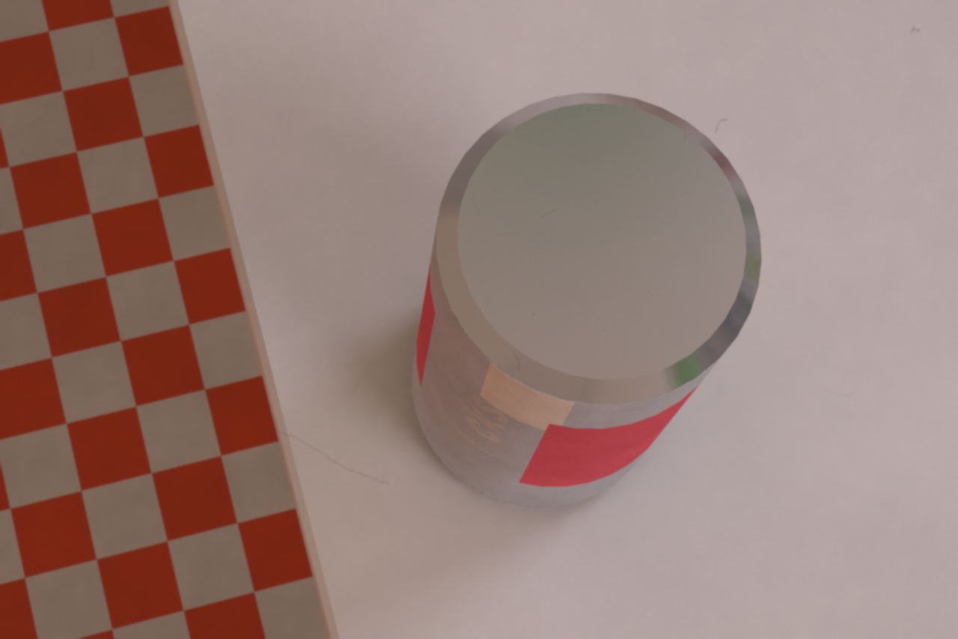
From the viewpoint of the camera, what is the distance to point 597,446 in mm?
394

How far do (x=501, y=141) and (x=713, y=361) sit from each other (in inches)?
2.40

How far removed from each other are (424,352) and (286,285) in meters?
0.075

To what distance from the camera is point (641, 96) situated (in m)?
0.503

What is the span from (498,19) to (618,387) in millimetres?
182

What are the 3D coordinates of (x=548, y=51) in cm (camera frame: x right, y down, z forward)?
(1.9, -7.5, 50.5)

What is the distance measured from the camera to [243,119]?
0.492 metres

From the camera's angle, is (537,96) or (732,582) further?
(537,96)

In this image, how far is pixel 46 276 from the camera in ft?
4.445

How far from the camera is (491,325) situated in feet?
1.162

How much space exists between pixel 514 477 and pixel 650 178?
0.324 feet

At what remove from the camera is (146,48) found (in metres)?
1.412

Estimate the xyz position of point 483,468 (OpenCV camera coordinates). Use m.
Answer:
(0.001, 0.036, 0.438)

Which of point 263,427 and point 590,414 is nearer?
point 590,414

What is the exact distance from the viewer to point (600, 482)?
44.6cm

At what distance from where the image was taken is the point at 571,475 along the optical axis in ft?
1.392
